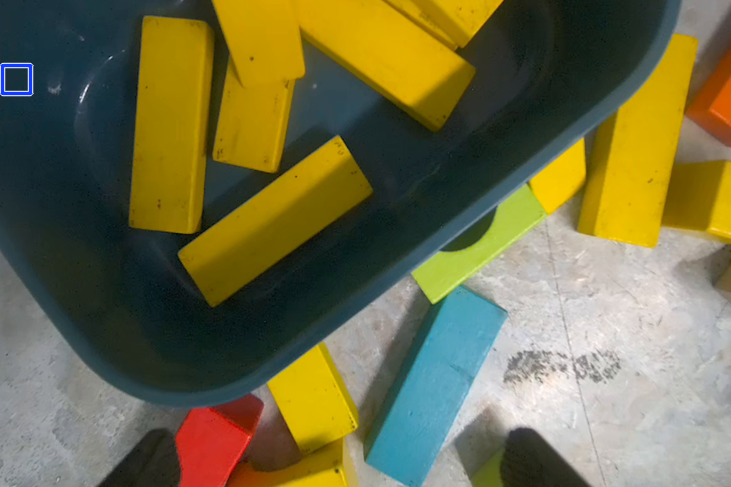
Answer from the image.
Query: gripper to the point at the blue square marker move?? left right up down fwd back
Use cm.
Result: The point at the blue square marker is 12.8 centimetres left, 5.2 centimetres up and 10.8 centimetres forward.
